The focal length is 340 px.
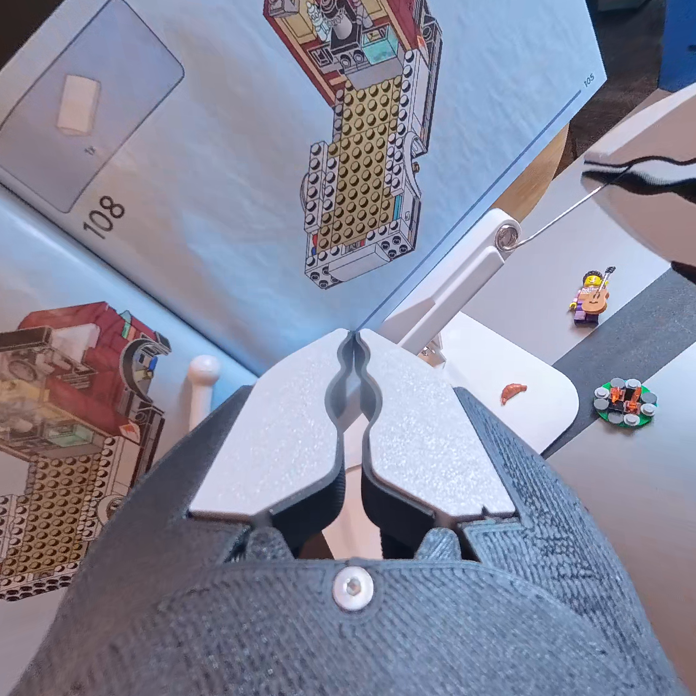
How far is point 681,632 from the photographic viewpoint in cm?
16.0

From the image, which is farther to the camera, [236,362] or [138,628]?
[236,362]

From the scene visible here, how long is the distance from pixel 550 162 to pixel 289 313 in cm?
13.0

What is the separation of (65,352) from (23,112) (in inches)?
2.45

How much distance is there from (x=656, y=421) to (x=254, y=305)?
248 mm

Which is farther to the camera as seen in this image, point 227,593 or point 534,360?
point 534,360

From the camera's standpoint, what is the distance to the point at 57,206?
0.096 metres

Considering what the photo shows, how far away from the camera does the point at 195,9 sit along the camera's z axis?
0.296 feet

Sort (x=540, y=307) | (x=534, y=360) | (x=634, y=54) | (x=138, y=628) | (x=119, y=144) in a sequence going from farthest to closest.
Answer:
(x=634, y=54) > (x=540, y=307) > (x=534, y=360) > (x=119, y=144) > (x=138, y=628)

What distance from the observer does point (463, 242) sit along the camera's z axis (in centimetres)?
13.5

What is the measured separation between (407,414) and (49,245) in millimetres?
111

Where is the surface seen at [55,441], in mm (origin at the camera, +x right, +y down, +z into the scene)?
(-97, 31, 115)

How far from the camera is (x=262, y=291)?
11.6 centimetres

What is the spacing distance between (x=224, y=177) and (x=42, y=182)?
0.046 metres

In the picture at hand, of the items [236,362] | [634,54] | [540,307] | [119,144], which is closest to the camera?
[119,144]

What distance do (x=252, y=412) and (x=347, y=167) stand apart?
84 mm

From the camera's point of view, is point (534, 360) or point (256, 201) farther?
point (534, 360)

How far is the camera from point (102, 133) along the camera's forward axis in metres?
0.091

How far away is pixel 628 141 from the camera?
5.06 inches

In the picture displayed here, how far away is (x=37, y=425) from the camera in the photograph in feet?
0.365

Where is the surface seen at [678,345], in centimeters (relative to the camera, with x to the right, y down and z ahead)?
(21.8, -0.1, 21.9)

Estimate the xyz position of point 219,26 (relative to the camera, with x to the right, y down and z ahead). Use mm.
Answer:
(-34, -85, 93)

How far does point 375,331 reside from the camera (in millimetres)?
132
